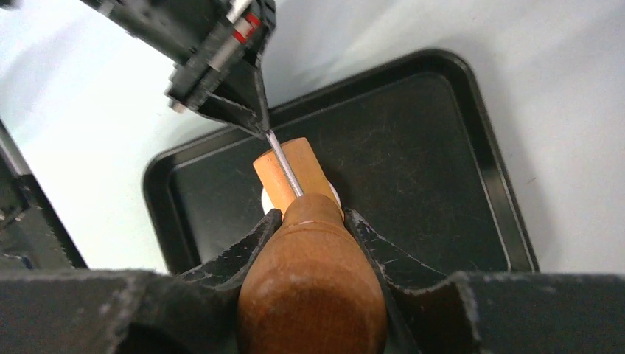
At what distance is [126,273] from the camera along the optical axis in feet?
0.11

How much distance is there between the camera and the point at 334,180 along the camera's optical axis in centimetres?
31.5

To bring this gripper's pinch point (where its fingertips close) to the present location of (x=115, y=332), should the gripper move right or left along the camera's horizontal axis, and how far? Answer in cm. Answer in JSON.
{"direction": "left", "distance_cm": 1.9}

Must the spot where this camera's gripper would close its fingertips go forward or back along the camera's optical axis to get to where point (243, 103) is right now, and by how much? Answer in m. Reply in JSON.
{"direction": "forward", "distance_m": 0.128}

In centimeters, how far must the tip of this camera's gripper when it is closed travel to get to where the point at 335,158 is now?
17.0

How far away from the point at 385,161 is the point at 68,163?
381mm

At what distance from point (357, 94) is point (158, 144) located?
0.23 m

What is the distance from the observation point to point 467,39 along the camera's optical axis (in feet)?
0.93

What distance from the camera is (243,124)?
0.969 feet

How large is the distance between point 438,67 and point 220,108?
7.77 inches

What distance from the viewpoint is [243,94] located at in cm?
26.9

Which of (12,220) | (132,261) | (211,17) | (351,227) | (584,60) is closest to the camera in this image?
(351,227)

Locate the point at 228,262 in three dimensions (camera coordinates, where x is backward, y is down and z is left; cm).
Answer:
(-8.7, 2.3, 2.4)

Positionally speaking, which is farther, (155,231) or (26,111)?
(26,111)

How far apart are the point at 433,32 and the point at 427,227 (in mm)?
180

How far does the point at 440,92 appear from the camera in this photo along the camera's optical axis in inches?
11.40

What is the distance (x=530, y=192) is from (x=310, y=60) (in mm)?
237

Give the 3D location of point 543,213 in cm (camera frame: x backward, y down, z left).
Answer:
(-27.8, 3.1, -20.2)

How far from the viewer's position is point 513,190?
26.0 centimetres

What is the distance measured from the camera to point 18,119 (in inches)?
15.73

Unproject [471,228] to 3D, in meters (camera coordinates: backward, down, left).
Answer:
(-0.291, 0.046, -0.144)

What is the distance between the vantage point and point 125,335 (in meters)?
0.03

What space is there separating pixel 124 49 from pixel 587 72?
0.46 m

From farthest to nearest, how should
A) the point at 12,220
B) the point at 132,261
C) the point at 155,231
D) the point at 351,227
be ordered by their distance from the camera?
the point at 12,220 > the point at 132,261 > the point at 155,231 > the point at 351,227

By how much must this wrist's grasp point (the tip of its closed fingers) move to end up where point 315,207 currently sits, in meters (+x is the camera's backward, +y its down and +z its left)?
(0.022, -0.005, -0.001)

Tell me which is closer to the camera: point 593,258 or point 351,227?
point 351,227

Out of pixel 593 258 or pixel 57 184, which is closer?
pixel 593 258
